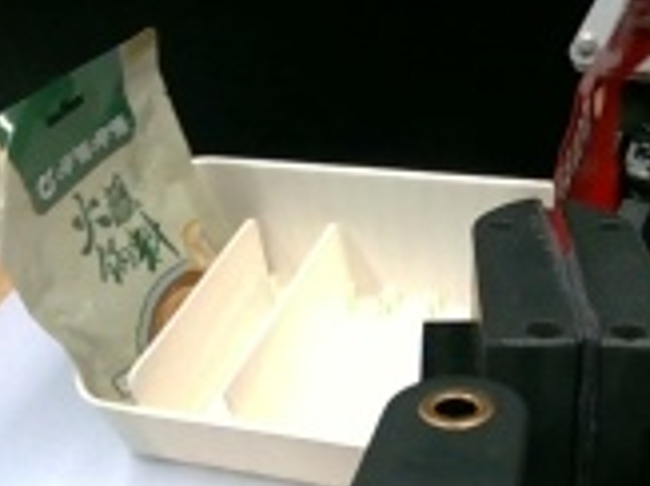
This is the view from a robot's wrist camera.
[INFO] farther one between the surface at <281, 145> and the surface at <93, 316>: surface at <281, 145>
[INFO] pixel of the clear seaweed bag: Not in frame.
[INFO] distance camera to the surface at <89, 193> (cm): 43
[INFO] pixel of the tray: <245, 360>
